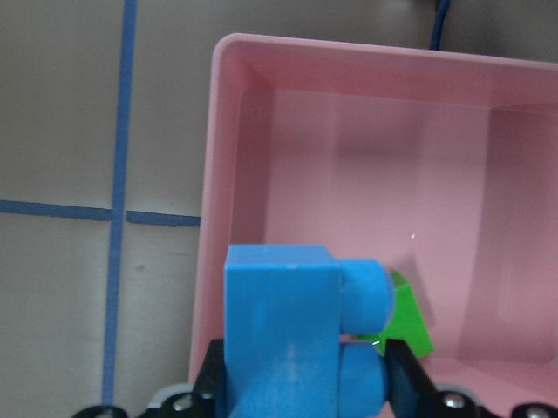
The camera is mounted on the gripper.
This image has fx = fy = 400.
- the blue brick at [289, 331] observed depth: 5.1 in.
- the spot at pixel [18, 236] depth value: 13.3 in.
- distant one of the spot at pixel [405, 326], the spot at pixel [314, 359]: The spot at pixel [405, 326].
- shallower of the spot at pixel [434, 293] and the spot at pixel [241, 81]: The spot at pixel [241, 81].
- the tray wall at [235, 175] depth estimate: 13.2 in.
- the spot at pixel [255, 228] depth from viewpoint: 13.5 in.
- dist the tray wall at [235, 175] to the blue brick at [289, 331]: 8.7 in.
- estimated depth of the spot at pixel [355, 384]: 5.4 in.
